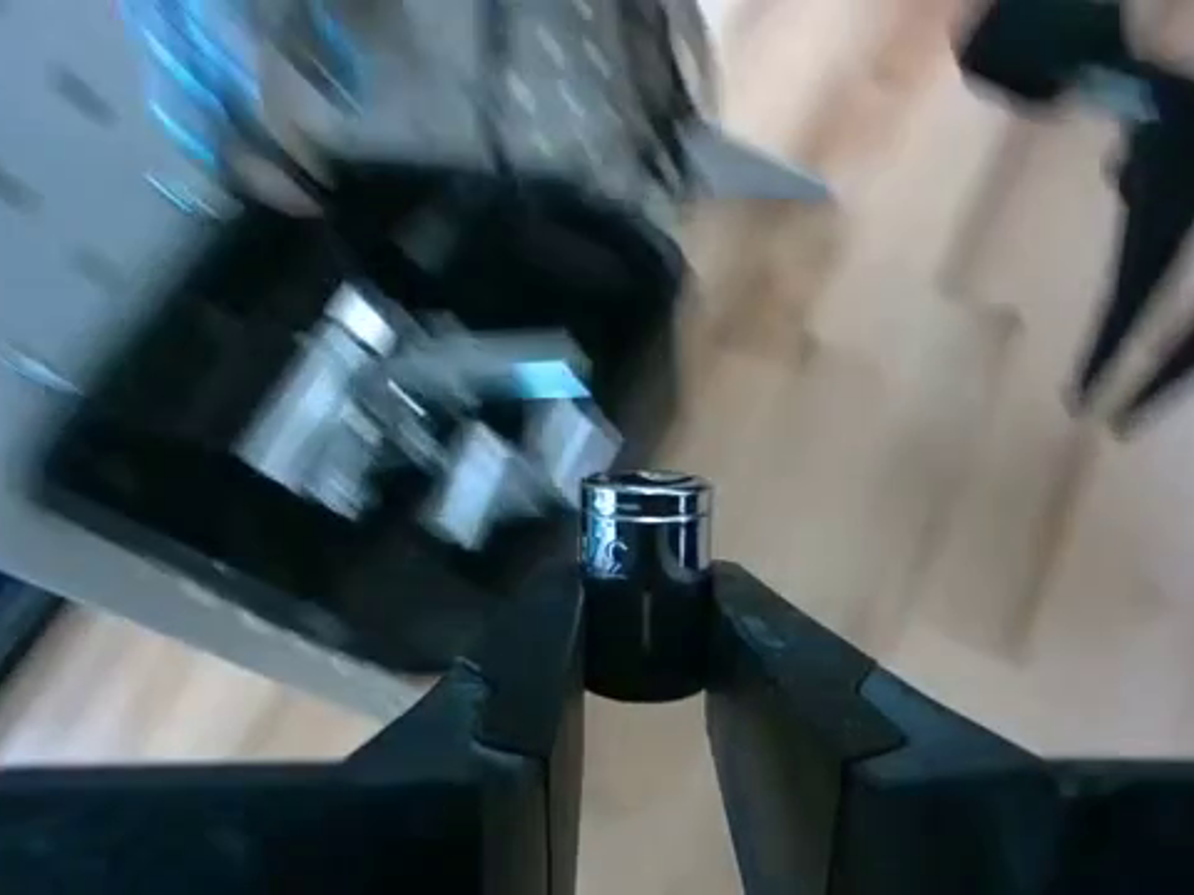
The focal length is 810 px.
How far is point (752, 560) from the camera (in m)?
0.34
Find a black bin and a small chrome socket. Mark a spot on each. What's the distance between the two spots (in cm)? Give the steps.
Black bin: at (205, 495), depth ≈ 18.1 cm
Small chrome socket: at (643, 533), depth ≈ 9.3 cm
Difference in the image plane ≈ 9.1 cm
Depth difference = 18.1 − 9.3 = 8.8 cm
Total distance = √(difference in the image plane² + depth difference²) = √(9.1² + 8.8²) = 12.7 cm
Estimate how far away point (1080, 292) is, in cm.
36.3
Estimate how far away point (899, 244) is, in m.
0.40
